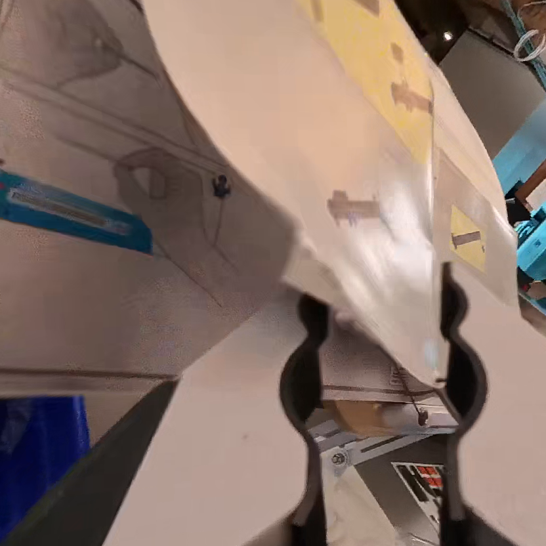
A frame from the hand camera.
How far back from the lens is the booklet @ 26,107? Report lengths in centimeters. It's roughly 23.0 centimeters from the lens.
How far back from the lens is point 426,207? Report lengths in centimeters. It's roughly 13.1 centimeters from the lens.
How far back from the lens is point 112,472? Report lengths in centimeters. It's roughly 8.0 centimeters from the lens.
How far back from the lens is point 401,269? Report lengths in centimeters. It's roughly 11.6 centimeters from the lens.
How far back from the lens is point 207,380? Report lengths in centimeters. It's roughly 9.6 centimeters from the lens.
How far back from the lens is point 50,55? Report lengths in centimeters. It's roughly 23.4 centimeters from the lens.
